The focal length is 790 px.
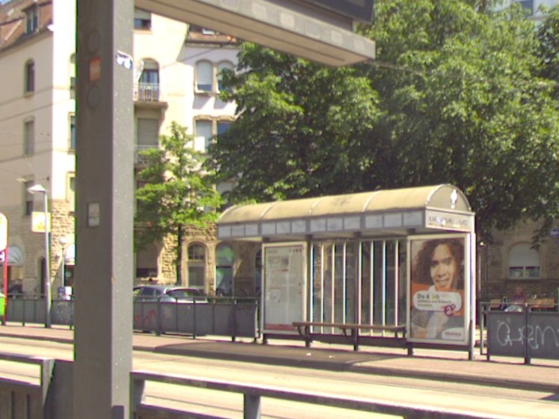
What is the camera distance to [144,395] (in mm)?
10542

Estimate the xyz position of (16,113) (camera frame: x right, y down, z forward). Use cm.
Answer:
(-1545, -545, 4860)

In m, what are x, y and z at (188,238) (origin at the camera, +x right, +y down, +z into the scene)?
(-5.13, 1.65, 46.05)

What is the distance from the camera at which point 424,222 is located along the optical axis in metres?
12.3

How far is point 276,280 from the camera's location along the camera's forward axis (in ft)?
54.4

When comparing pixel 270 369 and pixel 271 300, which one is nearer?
pixel 270 369

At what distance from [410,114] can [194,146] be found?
19.7 m

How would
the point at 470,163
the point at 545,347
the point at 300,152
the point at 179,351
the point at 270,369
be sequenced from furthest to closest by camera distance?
the point at 300,152
the point at 470,163
the point at 179,351
the point at 270,369
the point at 545,347

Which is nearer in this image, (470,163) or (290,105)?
(470,163)

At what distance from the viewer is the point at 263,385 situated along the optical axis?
1140 cm

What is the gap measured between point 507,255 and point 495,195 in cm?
2049

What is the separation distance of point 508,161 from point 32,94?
32.5m

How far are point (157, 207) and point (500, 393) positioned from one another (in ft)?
108

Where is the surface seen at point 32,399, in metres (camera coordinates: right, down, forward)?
(-3.11, 2.35, 10.15)

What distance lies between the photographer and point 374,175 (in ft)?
87.9

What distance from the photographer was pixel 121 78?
10.8 ft

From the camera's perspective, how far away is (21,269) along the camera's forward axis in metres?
47.0

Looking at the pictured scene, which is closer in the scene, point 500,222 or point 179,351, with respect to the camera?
point 179,351

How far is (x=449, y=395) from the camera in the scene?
1021 centimetres

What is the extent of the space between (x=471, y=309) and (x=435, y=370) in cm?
187

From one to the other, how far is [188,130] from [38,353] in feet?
98.7

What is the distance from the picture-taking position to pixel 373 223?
1313 centimetres

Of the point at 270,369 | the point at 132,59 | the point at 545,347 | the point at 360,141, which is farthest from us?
the point at 360,141
